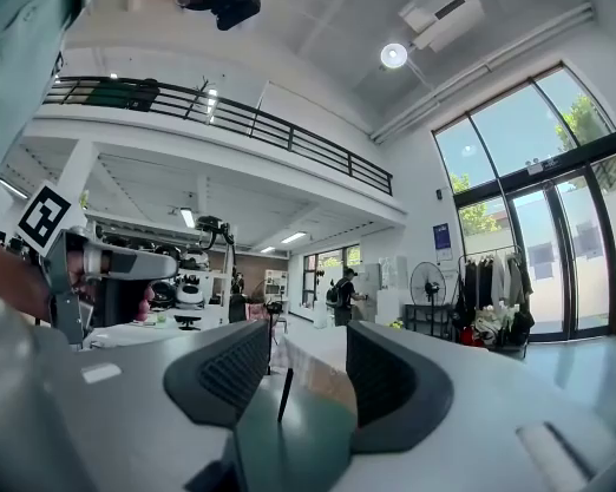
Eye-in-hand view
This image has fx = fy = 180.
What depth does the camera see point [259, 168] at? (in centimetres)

207.1 cm.

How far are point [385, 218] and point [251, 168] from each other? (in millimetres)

Around 2539 mm.

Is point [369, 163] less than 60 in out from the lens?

No.

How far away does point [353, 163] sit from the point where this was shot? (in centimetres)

330.5 cm or so.

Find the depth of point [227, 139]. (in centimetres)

181.8 cm, roughly.

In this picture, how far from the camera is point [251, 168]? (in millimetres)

Somewhere near 2025 mm.

